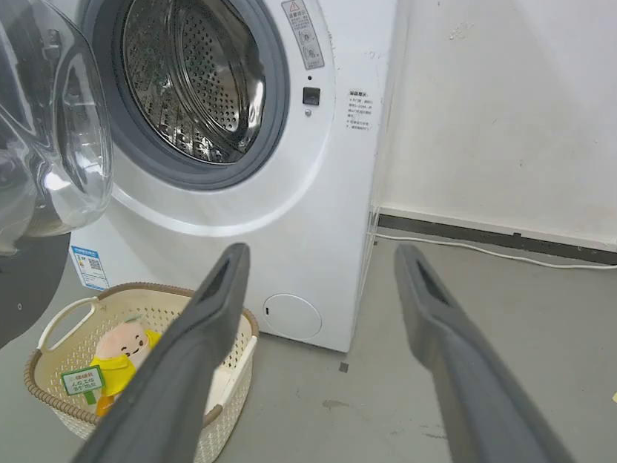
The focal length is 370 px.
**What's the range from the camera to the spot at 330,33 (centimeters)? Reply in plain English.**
About 42.1 centimetres.

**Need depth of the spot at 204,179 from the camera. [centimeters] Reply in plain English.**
Looks like 60.0 centimetres.

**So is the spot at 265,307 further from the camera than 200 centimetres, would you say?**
Nope.

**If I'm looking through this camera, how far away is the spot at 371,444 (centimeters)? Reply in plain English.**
Close to 57.3 centimetres.

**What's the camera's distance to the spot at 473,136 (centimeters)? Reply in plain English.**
93.8 centimetres from the camera.

